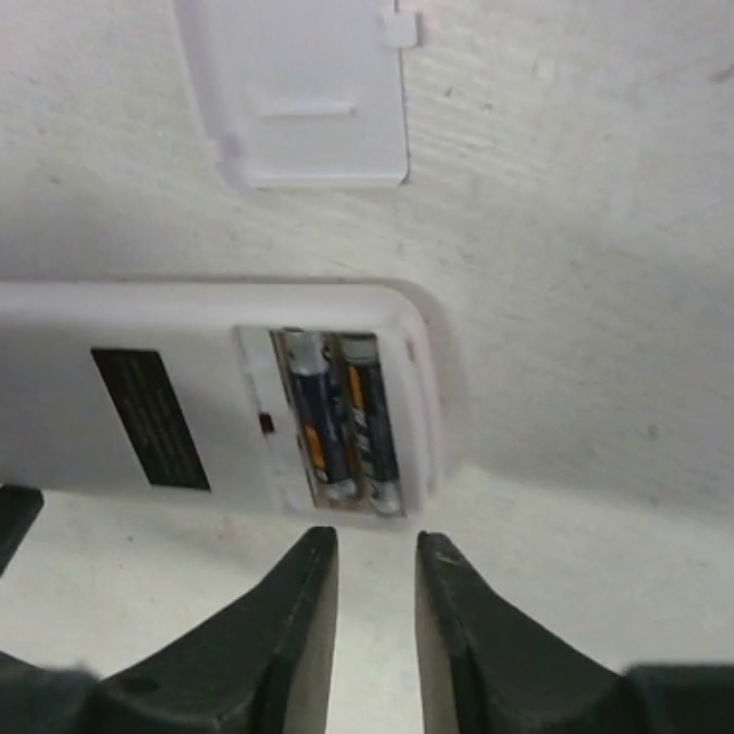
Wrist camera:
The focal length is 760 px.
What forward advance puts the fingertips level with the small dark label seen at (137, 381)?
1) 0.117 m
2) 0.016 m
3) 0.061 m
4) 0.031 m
4) 0.031 m
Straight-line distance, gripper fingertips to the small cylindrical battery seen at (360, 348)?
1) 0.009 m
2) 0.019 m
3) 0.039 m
3) 0.039 m
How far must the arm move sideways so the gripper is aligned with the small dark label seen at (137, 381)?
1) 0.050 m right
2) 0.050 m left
2) 0.050 m left
